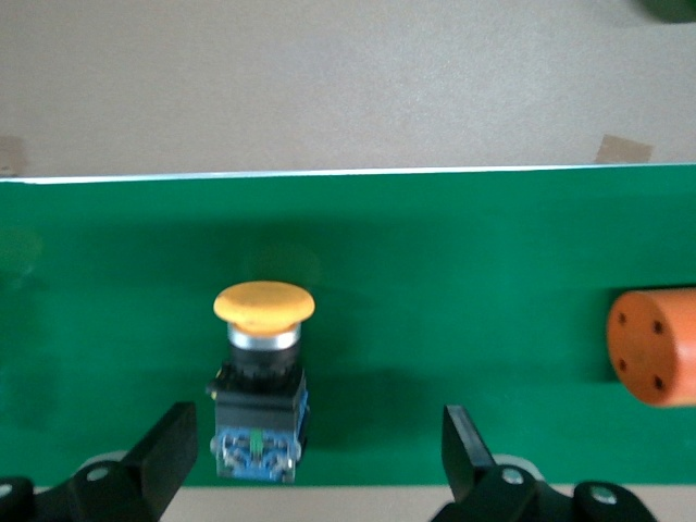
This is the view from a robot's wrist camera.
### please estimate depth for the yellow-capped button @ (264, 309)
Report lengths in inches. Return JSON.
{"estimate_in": 6.5}

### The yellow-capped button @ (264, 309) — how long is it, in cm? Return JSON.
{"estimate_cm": 3.9}

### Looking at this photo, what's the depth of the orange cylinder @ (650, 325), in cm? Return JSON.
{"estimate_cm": 16.1}

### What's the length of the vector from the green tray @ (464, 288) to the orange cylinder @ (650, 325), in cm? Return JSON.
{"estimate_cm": 7.1}

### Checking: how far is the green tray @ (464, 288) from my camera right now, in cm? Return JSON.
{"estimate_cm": 17.8}

